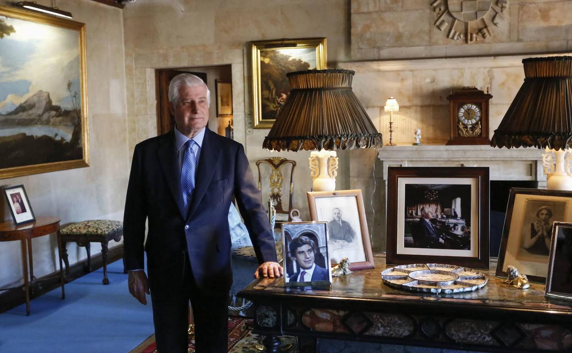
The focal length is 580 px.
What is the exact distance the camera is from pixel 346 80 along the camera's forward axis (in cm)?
271

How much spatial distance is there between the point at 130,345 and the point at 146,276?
6.96ft

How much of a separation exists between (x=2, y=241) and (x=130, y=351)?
2.24 meters

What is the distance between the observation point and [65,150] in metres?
7.06

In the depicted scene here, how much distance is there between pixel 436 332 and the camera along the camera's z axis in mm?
2111

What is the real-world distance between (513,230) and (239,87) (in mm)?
6093

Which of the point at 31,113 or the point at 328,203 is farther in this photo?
the point at 31,113

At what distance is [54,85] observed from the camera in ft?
22.4

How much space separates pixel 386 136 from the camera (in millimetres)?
7582

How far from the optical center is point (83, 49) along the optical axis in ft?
23.9

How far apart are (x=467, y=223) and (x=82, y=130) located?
19.4ft

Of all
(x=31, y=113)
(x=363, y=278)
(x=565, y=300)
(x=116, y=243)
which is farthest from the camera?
(x=116, y=243)

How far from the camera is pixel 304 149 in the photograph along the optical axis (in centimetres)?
266

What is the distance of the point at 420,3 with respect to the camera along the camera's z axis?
287 inches

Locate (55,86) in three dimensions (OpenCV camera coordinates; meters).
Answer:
(-2.70, -1.06, 6.84)

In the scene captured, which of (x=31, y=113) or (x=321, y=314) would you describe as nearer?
(x=321, y=314)

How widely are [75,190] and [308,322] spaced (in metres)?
5.76

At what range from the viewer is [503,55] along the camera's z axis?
23.3ft

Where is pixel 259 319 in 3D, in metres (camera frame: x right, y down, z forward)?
(-0.11, 0.57, 2.30)

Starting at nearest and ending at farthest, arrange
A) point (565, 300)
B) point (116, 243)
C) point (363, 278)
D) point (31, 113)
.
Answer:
point (565, 300) → point (363, 278) → point (31, 113) → point (116, 243)

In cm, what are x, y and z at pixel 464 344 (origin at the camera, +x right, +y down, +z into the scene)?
(64, 60, 208)

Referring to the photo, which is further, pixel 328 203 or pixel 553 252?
pixel 328 203

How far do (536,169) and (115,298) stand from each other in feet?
16.6
